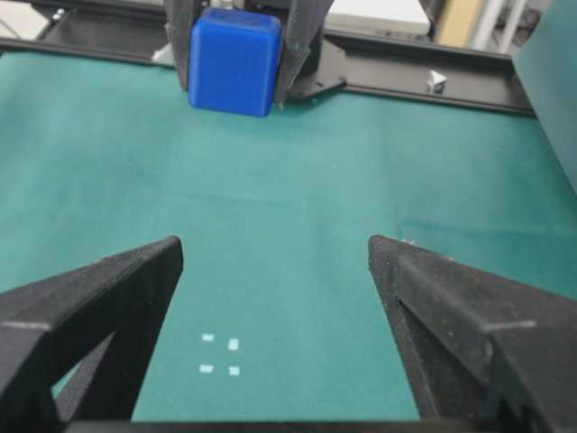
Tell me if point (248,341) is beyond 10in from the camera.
Yes.
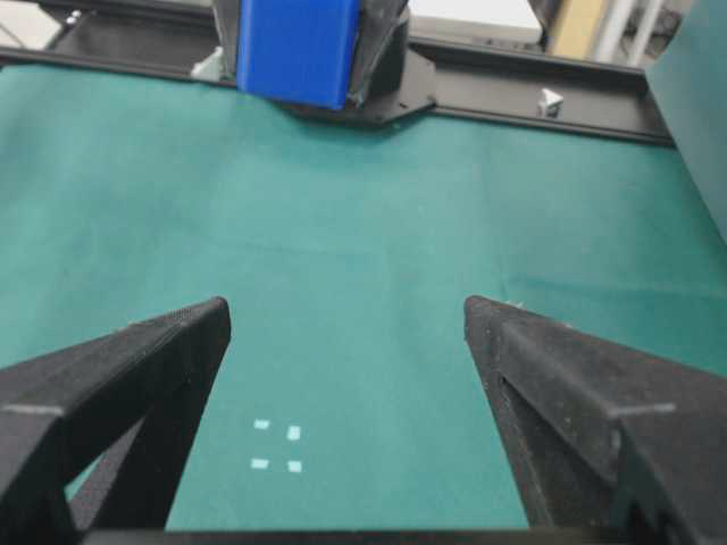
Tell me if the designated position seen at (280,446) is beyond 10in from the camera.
Yes.
